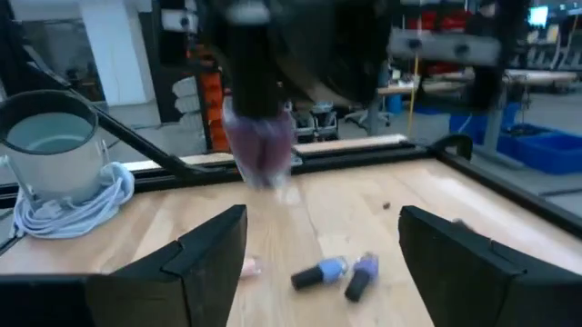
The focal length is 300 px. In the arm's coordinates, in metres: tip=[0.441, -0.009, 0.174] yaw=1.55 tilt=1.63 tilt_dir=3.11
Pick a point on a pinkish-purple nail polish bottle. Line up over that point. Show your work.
Pinkish-purple nail polish bottle: pixel (259, 144)
Where the gripper would land: (321, 215)
Error right in the image ≈ -0.019 m
Error up in the image ≈ -0.001 m
Image right, in the arm's axes = (cos(yaw), sin(yaw)) = (cos(1.55), sin(1.55)) = (0.021, 1.000)
Image up, in the arm's axes = (-sin(yaw), cos(yaw)) = (-1.000, 0.021)
Move = error right × image right + error up × image up = -0.019 × (0.021, 1.000) + (-0.001) × (-1.000, 0.021) = (0.001, -0.019) m
New position = tip + move = (0.441, -0.009) + (0.001, -0.019) = (0.442, -0.028) m
Distance to move = √(0.001² + (-0.019)²) = 0.019 m
Already lined up (within 0.02 m)? 0.019 < 0.02, so yes
